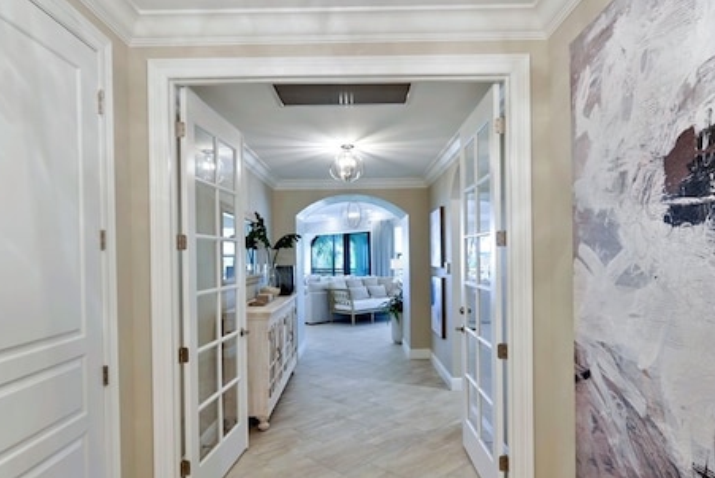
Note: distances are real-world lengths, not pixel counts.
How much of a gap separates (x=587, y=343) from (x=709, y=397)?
54 cm

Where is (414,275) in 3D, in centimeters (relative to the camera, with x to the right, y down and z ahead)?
(79, 52, 549)

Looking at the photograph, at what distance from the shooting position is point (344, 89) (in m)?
2.65

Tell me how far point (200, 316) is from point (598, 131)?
212cm

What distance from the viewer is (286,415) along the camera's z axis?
3.47 m

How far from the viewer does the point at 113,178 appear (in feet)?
5.98

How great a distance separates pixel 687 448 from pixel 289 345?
3.83 m

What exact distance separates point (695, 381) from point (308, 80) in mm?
1930

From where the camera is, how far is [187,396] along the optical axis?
2.06 meters

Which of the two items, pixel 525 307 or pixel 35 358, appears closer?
pixel 35 358

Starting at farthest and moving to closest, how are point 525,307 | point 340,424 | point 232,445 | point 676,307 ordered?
point 340,424 → point 232,445 → point 525,307 → point 676,307

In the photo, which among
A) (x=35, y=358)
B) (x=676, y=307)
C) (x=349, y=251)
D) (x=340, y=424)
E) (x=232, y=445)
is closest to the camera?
(x=676, y=307)

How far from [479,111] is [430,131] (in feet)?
3.90

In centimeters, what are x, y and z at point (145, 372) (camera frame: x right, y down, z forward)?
(-105, 66, 195)

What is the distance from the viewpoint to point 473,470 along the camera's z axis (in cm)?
247

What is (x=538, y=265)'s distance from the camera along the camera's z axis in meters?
1.94

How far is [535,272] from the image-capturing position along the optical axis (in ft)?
6.37

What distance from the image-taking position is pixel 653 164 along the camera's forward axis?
124 centimetres

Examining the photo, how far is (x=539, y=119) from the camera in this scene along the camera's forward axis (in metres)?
1.98

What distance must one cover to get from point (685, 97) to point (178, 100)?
211cm

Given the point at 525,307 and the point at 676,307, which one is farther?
the point at 525,307

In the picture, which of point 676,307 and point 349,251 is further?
point 349,251

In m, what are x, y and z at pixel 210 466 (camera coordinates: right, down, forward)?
(-0.85, 1.31, 2.24)
